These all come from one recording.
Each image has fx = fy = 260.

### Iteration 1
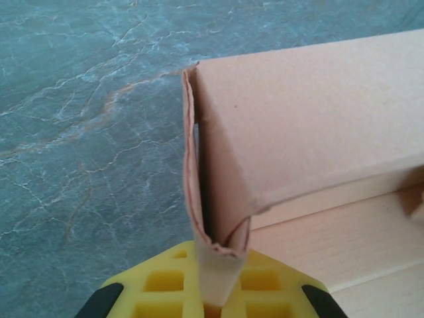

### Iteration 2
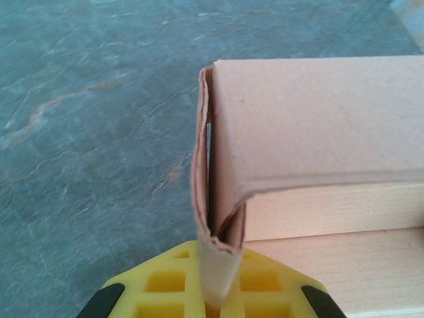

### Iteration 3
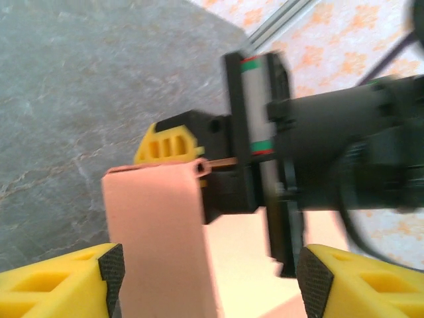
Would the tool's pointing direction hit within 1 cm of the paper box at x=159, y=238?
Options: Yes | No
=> No
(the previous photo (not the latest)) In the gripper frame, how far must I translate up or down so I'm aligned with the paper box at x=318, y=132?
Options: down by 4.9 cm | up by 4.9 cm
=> up by 4.9 cm
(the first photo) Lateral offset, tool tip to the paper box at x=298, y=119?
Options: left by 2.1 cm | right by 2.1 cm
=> right by 2.1 cm
